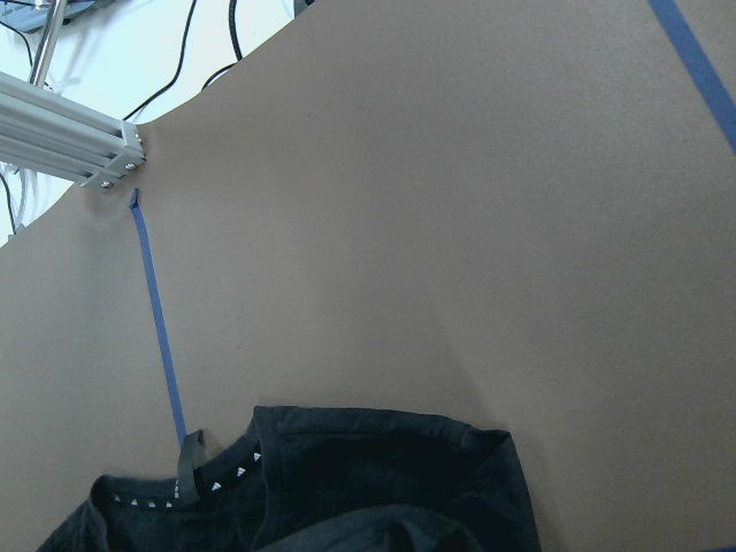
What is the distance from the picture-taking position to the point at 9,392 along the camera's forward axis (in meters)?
0.525

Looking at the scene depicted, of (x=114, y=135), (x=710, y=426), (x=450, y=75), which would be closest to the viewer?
(x=710, y=426)

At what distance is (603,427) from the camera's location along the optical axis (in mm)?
263

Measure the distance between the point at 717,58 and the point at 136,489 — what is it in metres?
0.473

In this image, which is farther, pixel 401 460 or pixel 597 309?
pixel 401 460

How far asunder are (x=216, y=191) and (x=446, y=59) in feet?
0.658

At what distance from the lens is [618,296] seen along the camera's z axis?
0.267 metres

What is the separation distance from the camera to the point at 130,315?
44.9 cm

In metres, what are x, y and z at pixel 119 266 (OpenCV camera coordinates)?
(-0.219, -0.007, 0.465)

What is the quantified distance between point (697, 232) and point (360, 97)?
0.720 feet

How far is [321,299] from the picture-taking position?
0.355 m

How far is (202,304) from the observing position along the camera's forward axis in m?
0.408

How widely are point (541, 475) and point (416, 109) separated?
8.89 inches

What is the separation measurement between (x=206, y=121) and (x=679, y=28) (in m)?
0.332

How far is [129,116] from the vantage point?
2.166 feet

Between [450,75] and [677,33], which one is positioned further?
[450,75]

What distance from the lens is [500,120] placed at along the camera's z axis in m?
0.309

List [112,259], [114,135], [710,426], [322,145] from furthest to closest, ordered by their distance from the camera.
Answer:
[112,259]
[114,135]
[322,145]
[710,426]

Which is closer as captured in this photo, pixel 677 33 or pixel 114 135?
pixel 677 33

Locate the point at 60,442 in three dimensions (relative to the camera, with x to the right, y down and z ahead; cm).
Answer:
(-27.7, 15.0, 47.5)

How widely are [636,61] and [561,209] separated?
0.085 meters

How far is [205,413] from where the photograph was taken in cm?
39.4

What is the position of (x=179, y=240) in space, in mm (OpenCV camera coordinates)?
(-153, -27, 431)
